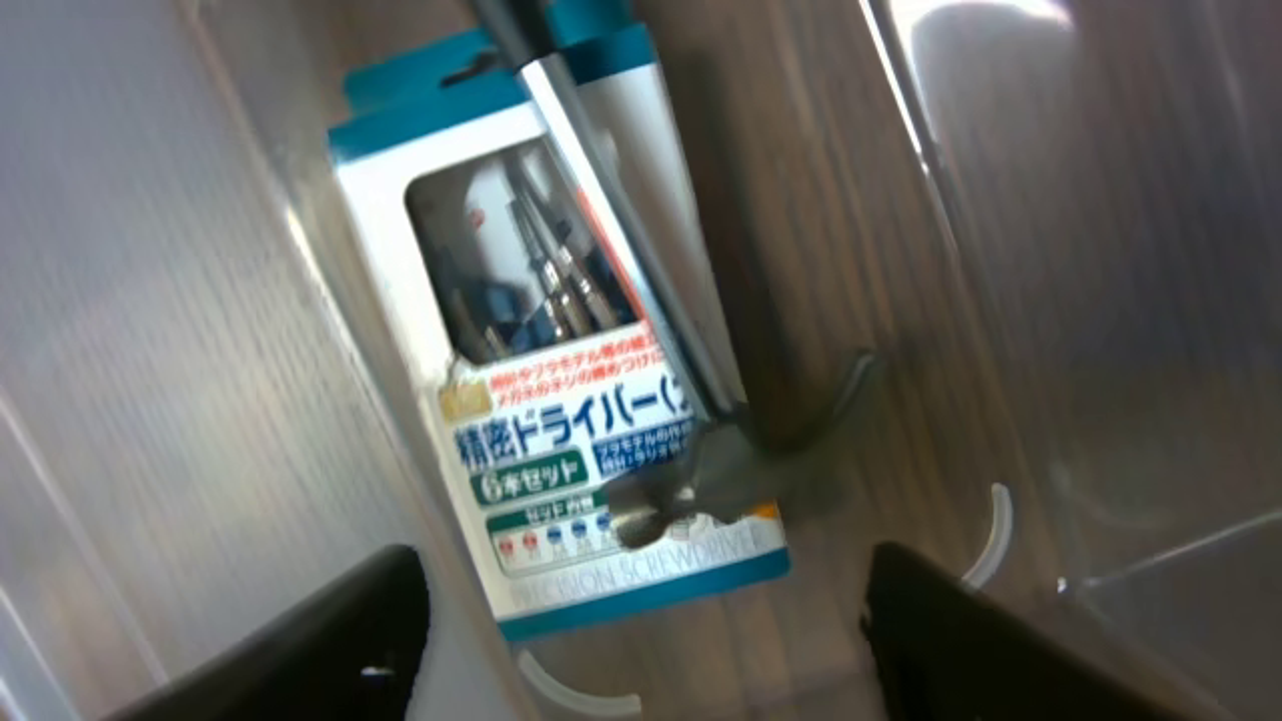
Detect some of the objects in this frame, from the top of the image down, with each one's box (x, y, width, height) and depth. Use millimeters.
- precision screwdriver set package: [331, 0, 458, 641]; 151 mm
- metal claw hammer: [471, 0, 404, 549]; 153 mm
- clear plastic bin: [867, 0, 415, 719]; 161 mm
- clear plastic bin: [190, 0, 810, 719]; 189 mm

